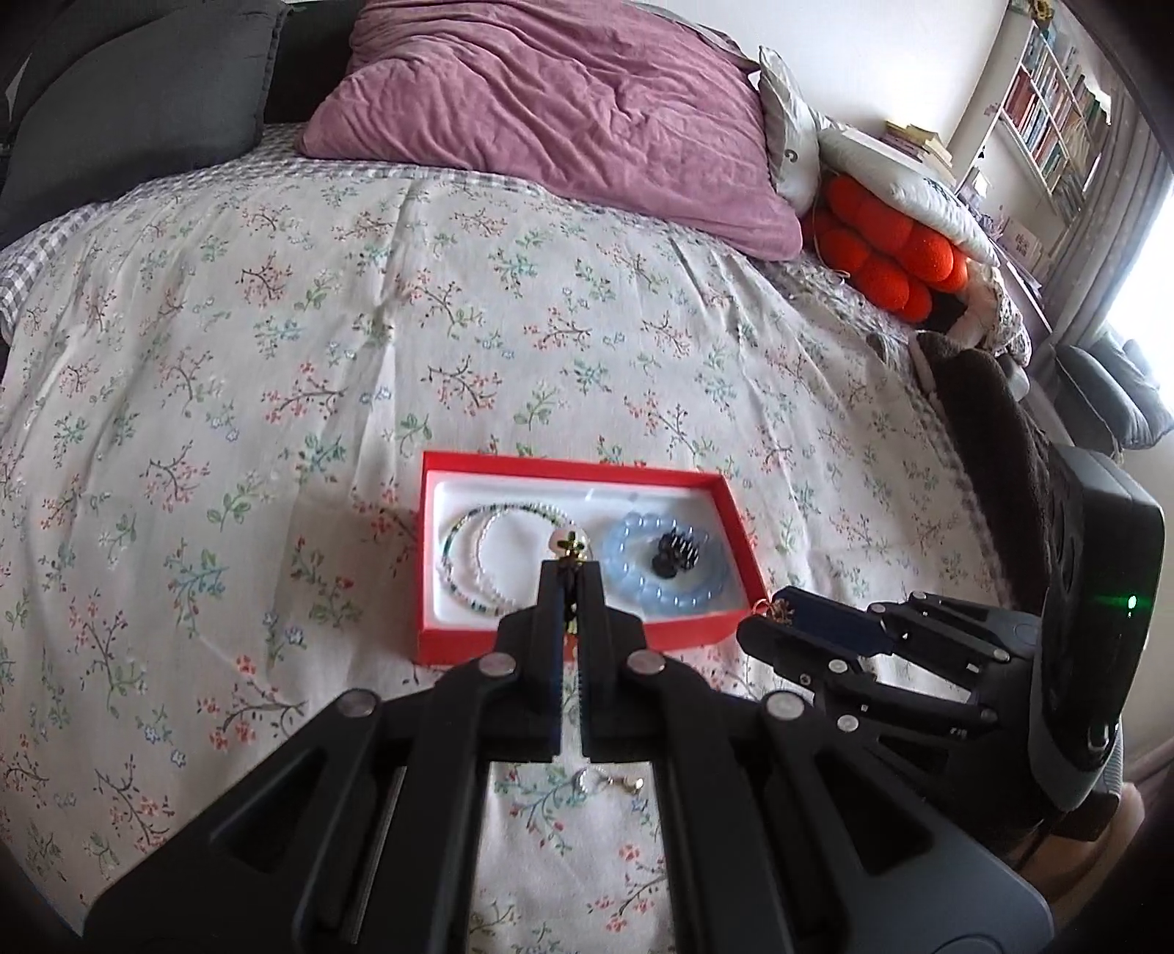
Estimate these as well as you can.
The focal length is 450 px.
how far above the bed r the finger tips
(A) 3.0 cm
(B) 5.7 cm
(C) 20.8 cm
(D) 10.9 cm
(D)
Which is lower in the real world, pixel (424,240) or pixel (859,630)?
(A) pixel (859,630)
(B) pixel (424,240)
(B)
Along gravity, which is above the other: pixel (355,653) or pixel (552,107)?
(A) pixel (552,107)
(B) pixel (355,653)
(A)
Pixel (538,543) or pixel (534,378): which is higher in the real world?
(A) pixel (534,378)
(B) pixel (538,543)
(B)
